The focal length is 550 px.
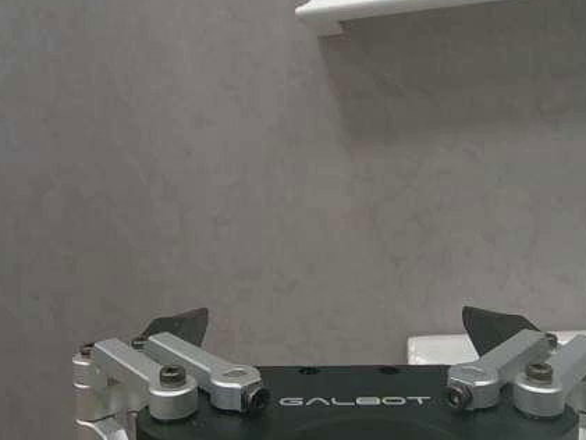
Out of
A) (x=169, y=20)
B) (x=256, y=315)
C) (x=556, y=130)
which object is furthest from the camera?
(x=256, y=315)

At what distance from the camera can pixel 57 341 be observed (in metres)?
0.755

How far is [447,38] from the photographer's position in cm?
58.3

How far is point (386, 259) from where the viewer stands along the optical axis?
64.6 centimetres

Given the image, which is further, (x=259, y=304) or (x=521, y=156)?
(x=259, y=304)

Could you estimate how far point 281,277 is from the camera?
67.6 cm

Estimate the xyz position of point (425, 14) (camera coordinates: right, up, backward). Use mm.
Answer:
(144, 223, -577)

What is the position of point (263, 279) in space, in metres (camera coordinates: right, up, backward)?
(-0.036, -0.073, -0.681)

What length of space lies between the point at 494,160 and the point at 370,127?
143 mm

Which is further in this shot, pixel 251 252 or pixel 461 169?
pixel 251 252

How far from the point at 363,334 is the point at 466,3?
1.288ft

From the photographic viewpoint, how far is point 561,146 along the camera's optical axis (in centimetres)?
58.2

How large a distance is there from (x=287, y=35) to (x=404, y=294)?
332 mm

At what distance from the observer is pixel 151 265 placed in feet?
2.316

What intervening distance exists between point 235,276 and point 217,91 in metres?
0.228

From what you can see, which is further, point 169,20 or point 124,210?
point 124,210

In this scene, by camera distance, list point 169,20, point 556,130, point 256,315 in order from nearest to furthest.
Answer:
point 556,130 < point 169,20 < point 256,315

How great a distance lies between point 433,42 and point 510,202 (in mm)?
198

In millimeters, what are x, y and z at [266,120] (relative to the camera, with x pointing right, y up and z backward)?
(-31, 118, -640)

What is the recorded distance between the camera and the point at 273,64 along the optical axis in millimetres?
626

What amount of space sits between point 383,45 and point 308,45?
85mm

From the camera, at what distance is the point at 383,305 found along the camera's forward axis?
2.158 feet

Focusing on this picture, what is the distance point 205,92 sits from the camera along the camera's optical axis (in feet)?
2.125
